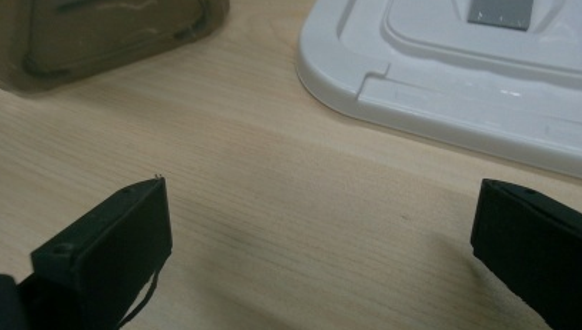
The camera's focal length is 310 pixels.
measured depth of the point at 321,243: 10.7 centimeters
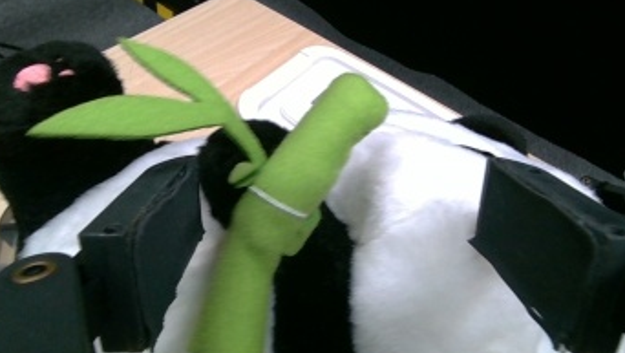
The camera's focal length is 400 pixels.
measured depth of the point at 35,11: 139.3 centimeters
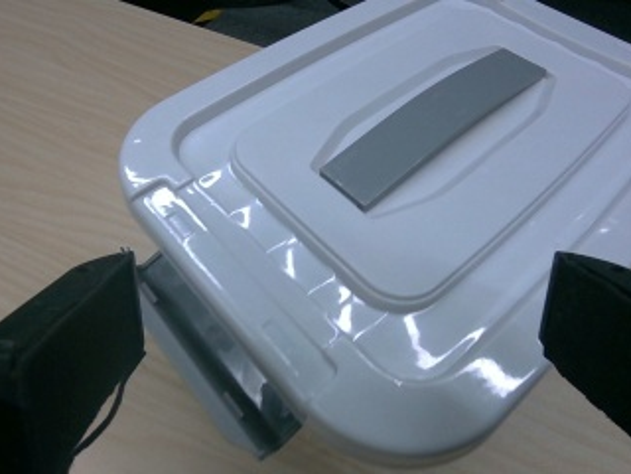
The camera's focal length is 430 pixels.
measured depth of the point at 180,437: 22.9 centimeters
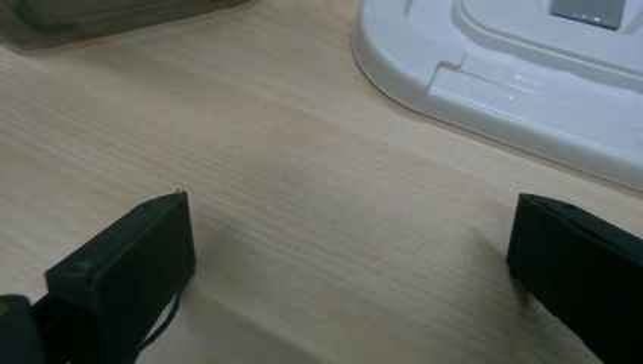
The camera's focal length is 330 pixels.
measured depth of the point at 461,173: 11.3 centimeters
